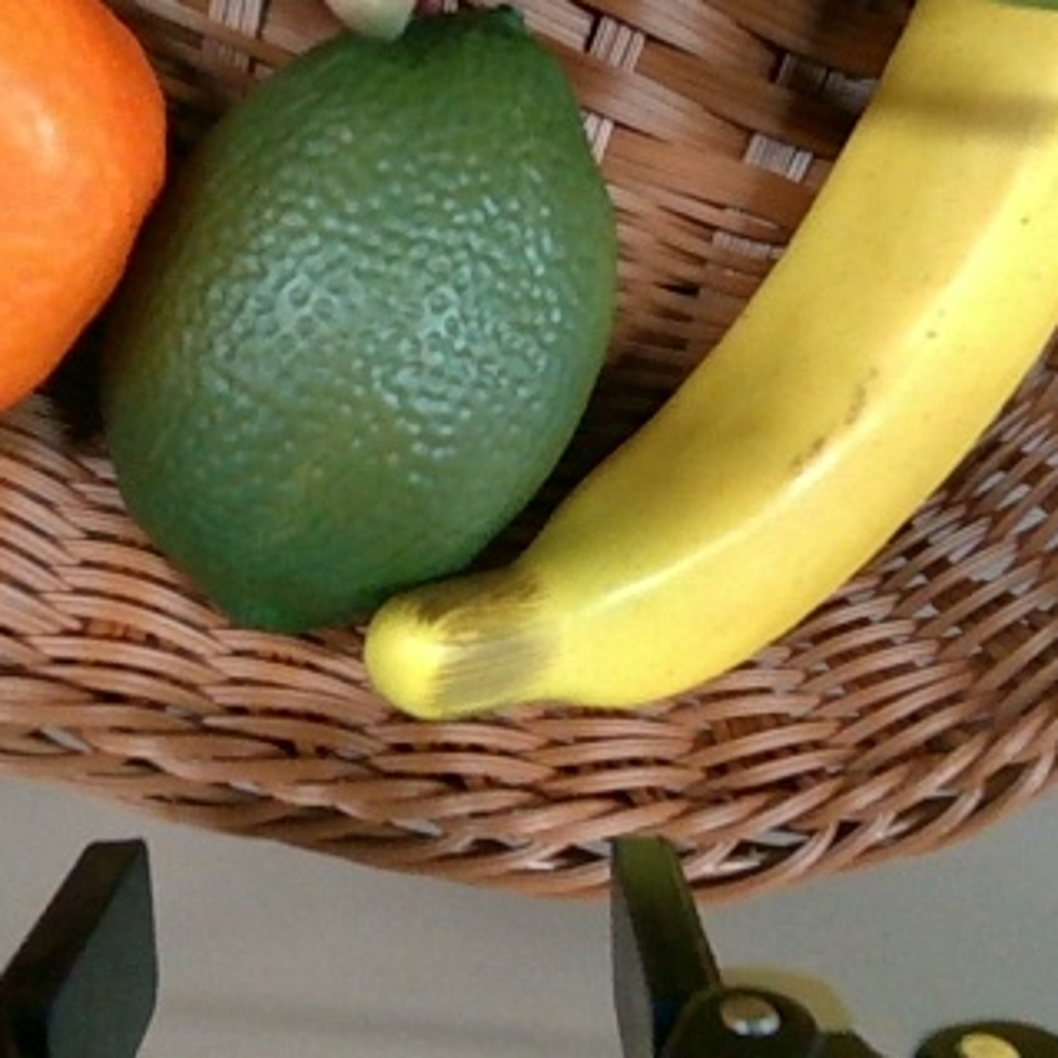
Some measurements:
[request] If the frame were rotated by two half-turns, where would the banana sit relative to the green fruit located at (359, 323), right or left?
[reply] right
[request] If y increases upward from the bottom of the image, is the y of the banana minus the y of the green fruit located at (359, 323) positive or negative?
[reply] positive
[request] To widen the gap between the banana and the green fruit located at (359, 323) by nudging only the green fruit located at (359, 323), which side of the green fruit located at (359, 323) do you touch, right or left, in the camera's view?
[reply] right
[request] Turn the image a quarter turn anticlockwise: which of the banana or the green fruit located at (359, 323) is then nearer the right-hand edge?
[reply] the green fruit
